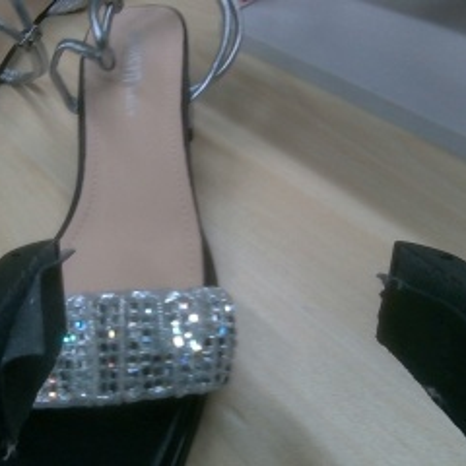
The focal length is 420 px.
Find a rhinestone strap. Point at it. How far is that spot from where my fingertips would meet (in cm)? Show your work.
Where the fingertips would meet: at (217, 257), depth ≈ 11.2 cm
Rhinestone strap: at (148, 344), depth ≈ 13.0 cm
Forward = object depth - fingertip depth = 13.0 - 11.2 = 1.8 cm
Right of the fingertips ≈ -2.0 cm
Down from the fingertips ≈ 2.8 cm
Distance = √(forward² + right² + down²) = √(1.8² + (-2.0)² + 2.8²) = 3.9 cm
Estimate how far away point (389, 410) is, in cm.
14.3
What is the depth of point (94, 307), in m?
0.134
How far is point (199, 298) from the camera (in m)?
0.139
